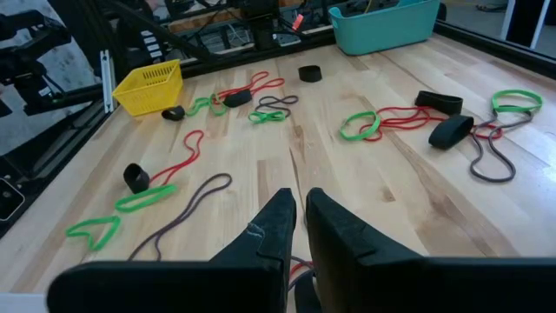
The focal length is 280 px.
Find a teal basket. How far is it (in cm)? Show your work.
Position in the image: (387, 29)
Edge pixels: (335, 32), (434, 21)
Span in pixels = √((434 - 335)² + (32 - 21)²) = 100 px
Physical span ≈ 19.1 cm
Depth = focal length · physical span / span in pixels = 280 · 19.1 / 100 = 53.5 cm
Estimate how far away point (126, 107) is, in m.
0.547
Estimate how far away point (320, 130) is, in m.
0.387
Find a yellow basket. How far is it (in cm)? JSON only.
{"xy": [148, 91], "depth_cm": 53.3}
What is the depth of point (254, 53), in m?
0.689
